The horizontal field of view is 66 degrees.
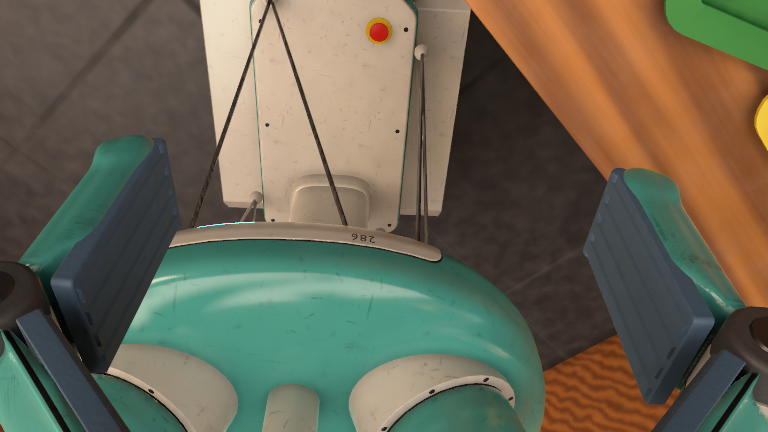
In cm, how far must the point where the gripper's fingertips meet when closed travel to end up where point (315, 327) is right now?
41.5

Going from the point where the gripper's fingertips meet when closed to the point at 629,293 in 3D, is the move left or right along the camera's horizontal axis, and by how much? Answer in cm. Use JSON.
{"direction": "right", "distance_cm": 4.8}

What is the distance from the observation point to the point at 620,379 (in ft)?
5.73

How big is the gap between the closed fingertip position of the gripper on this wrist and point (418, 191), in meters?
0.65

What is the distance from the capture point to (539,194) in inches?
60.54

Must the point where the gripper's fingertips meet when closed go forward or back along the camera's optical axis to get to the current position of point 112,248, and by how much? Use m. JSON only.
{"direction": "back", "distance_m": 0.031}

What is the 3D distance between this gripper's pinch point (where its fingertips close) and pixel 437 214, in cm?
128.7

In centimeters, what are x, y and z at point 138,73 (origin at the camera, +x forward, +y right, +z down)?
(133.1, -55.1, -32.0)

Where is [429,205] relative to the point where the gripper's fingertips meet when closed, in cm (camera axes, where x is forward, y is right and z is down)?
(122.8, 10.4, -1.9)

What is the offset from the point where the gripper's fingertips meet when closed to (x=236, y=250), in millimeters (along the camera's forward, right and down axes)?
(384, -130, 35)

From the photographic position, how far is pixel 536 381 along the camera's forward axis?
59.6 centimetres

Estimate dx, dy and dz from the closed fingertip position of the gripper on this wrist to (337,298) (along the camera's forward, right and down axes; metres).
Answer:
(0.381, -0.041, 0.077)

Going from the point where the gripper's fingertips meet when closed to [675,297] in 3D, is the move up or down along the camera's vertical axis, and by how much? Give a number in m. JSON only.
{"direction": "down", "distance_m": 0.019}

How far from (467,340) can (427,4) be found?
29.69 inches

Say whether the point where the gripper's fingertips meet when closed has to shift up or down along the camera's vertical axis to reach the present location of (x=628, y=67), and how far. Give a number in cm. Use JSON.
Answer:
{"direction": "up", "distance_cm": 14.0}

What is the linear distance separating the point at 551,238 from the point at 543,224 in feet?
0.19

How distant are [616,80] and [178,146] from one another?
1.12 metres

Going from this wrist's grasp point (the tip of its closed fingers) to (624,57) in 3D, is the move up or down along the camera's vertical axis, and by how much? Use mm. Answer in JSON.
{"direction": "up", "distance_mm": 148}

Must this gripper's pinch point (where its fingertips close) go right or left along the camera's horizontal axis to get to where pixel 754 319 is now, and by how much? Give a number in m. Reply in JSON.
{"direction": "right", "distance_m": 0.058}

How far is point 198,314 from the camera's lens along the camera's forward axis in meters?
0.52
